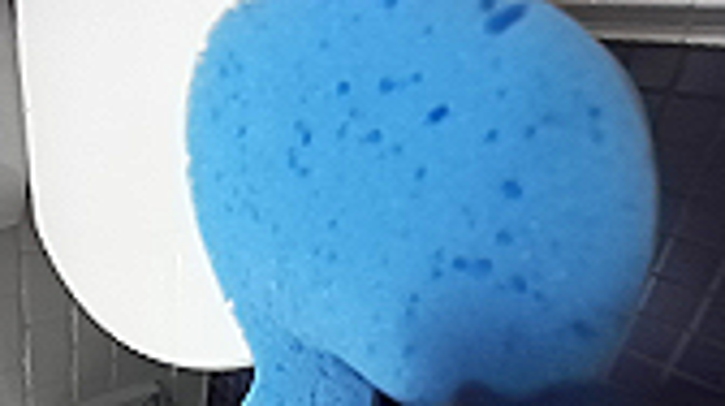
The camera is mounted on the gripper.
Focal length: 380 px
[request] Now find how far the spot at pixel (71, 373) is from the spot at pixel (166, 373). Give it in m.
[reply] 0.24
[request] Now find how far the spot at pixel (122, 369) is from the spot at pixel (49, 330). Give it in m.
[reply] 0.22
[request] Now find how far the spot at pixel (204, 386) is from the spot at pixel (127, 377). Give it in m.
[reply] 0.28
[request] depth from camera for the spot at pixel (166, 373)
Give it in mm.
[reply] 1027
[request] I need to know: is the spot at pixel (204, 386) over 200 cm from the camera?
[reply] No
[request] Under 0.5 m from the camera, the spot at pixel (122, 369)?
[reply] No
